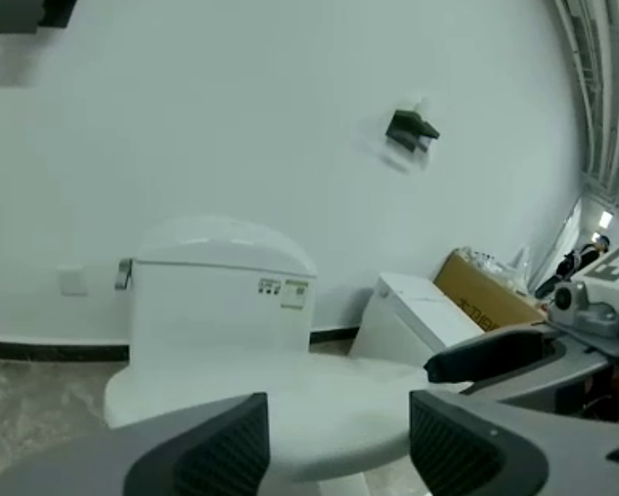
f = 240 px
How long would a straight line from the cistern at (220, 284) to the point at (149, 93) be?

Approximately 491 millimeters

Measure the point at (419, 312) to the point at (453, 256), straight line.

Approximately 788 millimeters

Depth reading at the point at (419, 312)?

Approximately 811 millimeters

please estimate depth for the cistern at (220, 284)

Approximately 454 millimeters

